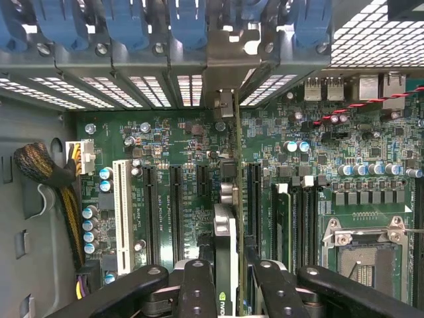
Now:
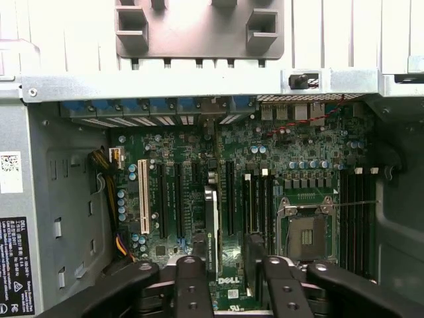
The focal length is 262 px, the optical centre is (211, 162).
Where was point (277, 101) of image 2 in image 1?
[337, 66]
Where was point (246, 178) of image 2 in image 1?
[281, 190]
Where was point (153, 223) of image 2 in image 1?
[137, 257]
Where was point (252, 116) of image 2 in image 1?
[290, 95]
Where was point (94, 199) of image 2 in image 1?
[36, 226]
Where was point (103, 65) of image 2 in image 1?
hidden
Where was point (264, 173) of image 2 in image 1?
[307, 183]
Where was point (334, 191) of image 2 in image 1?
[406, 209]
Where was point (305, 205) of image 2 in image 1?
[364, 230]
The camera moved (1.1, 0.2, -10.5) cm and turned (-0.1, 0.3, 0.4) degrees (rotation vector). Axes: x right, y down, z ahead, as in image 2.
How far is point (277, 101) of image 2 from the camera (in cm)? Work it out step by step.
Same point in image 1: (337, 66)
Lens distortion: small
Without the rotation = (337, 66) rotated by (0.1, -0.3, -0.4) degrees = (335, 65)
Parallax in x = 335 − 277 = 58 px
Pixels from centre = 335 − 211 = 124 px
Depth = (focal length × move right − pixels from centre × move ahead) / parallax = (262 × 1.1 − 124 × (-10.5)) / 58 = (288.2 − (-1302)) / 58 = 1590.2 / 58 = 27.4 cm
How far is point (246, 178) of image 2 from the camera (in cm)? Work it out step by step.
Same point in image 1: (281, 190)
Lens distortion: small
Without the rotation = (281, 190) rotated by (0.1, -0.3, -0.4) degrees = (280, 189)
Parallax in x = 280 − 246 = 34 px
Pixels from centre = 280 − 211 = 69 px
Depth = (focal length × move right − pixels from centre × move ahead) / parallax = (262 × 1.1 − 69 × (-10.5)) / 34 = (288.2 − (-724.5)) / 34 = 1012.7 / 34 = 29.8 cm
